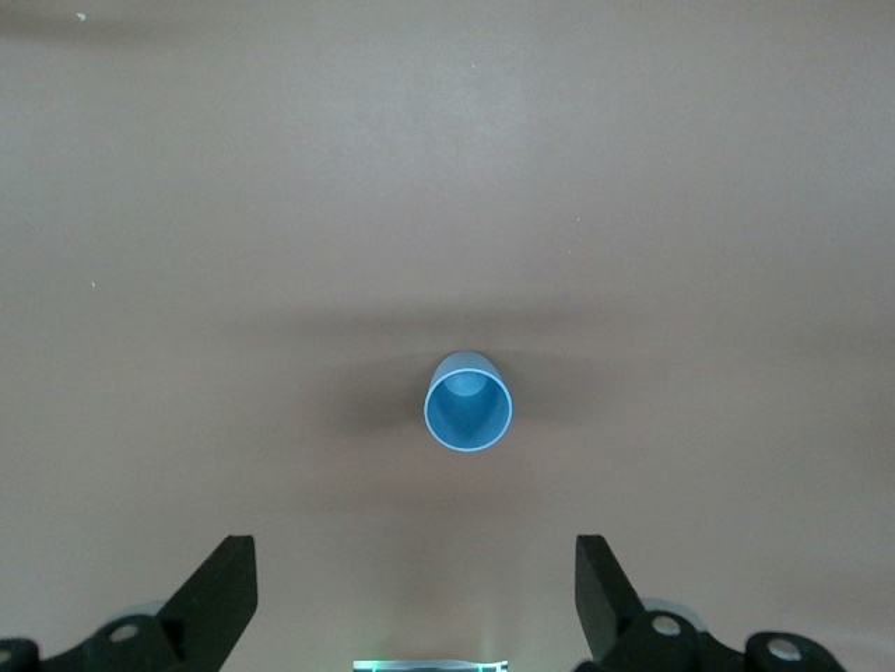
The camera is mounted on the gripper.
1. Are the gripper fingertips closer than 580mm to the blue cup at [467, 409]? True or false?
true
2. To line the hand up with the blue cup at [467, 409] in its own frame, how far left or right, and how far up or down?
26mm to the right, 43mm down
